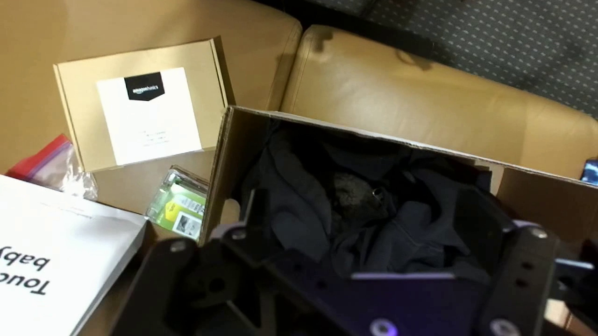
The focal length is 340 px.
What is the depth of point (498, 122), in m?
0.601
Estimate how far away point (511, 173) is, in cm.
55.4
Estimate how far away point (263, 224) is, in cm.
12.6
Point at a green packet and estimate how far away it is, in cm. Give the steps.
Location: (182, 206)
Opposite edges: (169, 230), (196, 176)
Size in pixels = sqrt((196 - 169)^2 + (230 - 176)^2) = 60 px
Actual size ≈ 9.5 cm
Distance from the camera = focal length * actual size / size in pixels = 340 * 9.5 / 60 = 53.8 cm
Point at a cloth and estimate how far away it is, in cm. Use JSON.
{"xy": [299, 209], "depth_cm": 33.8}
